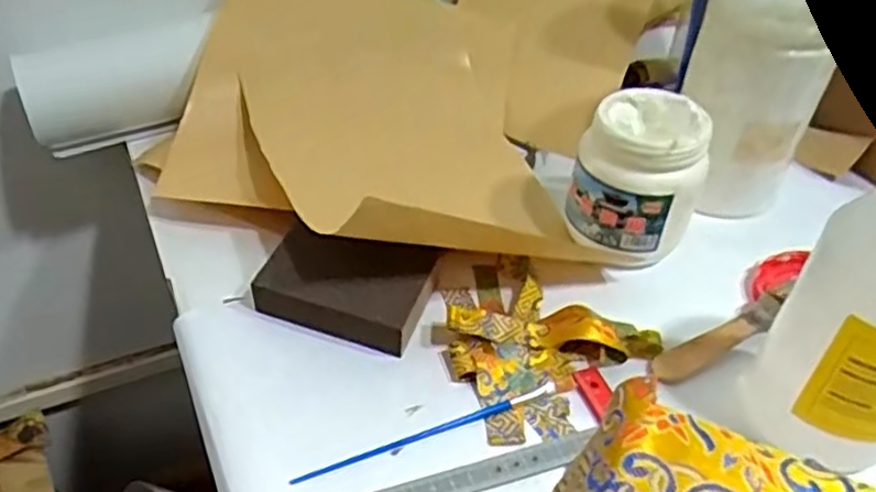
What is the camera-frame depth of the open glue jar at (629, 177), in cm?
47.1
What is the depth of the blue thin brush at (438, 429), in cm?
39.9
